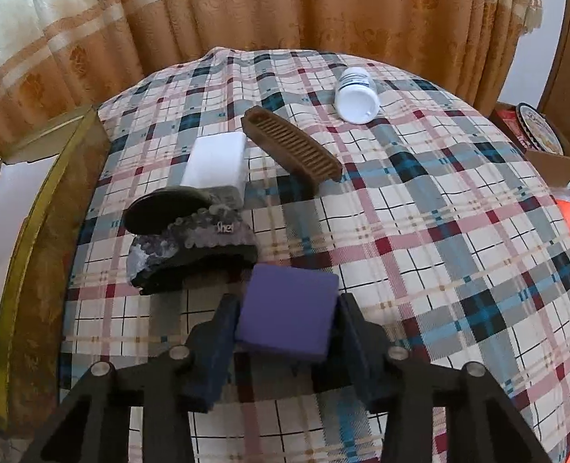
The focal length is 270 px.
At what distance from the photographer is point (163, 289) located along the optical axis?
0.456ft

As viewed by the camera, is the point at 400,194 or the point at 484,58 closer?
the point at 400,194

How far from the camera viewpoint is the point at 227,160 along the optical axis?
0.162 m

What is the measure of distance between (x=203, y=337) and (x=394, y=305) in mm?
88

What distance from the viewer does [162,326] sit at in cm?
12.7

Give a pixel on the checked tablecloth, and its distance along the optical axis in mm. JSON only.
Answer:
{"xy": [438, 235], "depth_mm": 137}

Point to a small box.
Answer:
(551,167)

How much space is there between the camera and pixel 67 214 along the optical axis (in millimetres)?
154

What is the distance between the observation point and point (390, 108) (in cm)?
20.6

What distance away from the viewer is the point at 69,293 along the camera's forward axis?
0.465 feet

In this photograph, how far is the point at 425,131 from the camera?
18.5 centimetres

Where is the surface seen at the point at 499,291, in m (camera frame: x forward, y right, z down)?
(0.110, 0.115, 0.032)

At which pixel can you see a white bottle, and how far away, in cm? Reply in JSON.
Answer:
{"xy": [356, 95], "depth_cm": 18.3}

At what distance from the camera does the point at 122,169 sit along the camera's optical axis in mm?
206

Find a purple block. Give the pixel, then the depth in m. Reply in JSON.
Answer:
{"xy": [289, 307], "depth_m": 0.110}

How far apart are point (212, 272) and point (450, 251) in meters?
0.131

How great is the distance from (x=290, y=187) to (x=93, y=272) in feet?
0.480

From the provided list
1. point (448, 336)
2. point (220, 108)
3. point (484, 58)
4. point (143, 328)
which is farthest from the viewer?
point (484, 58)

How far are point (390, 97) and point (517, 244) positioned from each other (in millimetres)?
165

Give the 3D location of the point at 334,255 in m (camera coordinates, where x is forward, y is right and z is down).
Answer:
(0.142, 0.026, 0.013)

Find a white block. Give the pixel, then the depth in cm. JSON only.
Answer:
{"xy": [216, 168], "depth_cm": 15.9}

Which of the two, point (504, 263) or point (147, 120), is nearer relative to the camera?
point (504, 263)

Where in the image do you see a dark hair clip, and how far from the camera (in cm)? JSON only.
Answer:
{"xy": [189, 235], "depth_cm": 12.2}
